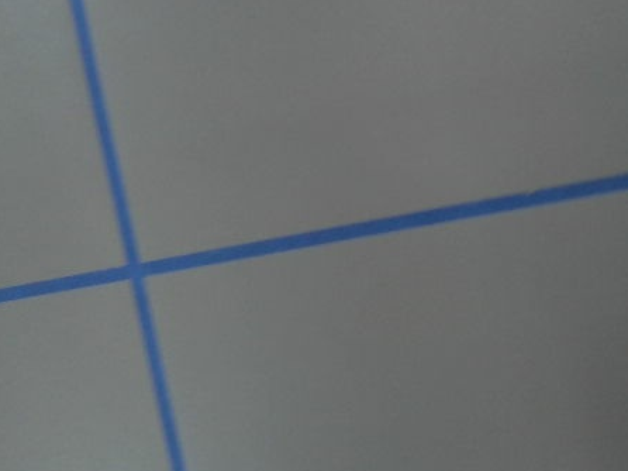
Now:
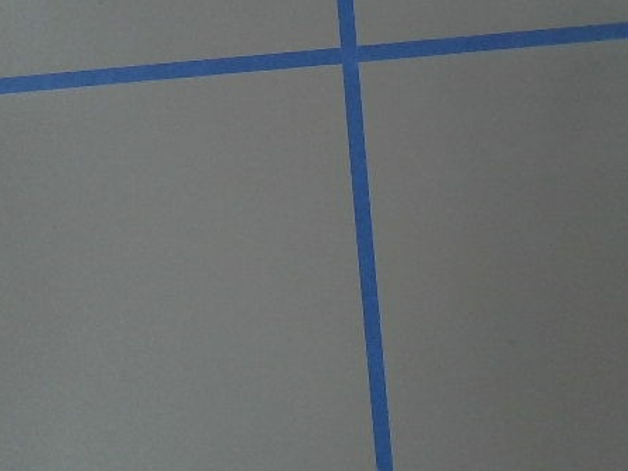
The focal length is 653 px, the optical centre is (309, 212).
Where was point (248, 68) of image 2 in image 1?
[48, 286]
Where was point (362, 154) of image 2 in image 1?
[148, 355]
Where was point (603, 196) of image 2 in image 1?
[359, 383]
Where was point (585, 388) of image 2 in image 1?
out of view
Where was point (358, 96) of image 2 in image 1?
[139, 305]
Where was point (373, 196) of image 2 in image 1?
[161, 391]
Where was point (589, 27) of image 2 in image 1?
[332, 228]
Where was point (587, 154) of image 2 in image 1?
[341, 345]
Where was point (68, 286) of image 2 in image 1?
out of view
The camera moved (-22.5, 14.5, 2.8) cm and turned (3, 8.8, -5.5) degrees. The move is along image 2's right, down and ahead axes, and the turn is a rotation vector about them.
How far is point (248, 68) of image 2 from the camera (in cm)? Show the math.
In image 1: (48, 286)
Lens distortion: small
Without the rotation = (48, 286) rotated by (-3, -8.8, 5.5) degrees = (-88, 295)
Parallax in x = -88 - 248 = -336 px
Pixels from centre = -88 - 309 = -397 px
Depth = (focal length * move right - pixels from centre * move ahead) / parallax = (653 * (-22.5) - (-397) * 2.8) / (-336) = (-14692.5 - (-1111.6)) / (-336) = -13580.9 / (-336) = 40.4 cm
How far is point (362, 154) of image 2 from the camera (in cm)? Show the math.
In image 1: (148, 355)
Lens distortion: small
Without the rotation = (148, 355) rotated by (-3, -8.8, 5.5) degrees = (18, 378)
Parallax in x = 18 - 362 = -344 px
Pixels from centre = 18 - 309 = -291 px
Depth = (focal length * move right - pixels from centre * move ahead) / parallax = (653 * (-22.5) - (-291) * 2.8) / (-344) = (-14692.5 - (-814.8)) / (-344) = -13877.7 / (-344) = 40.3 cm
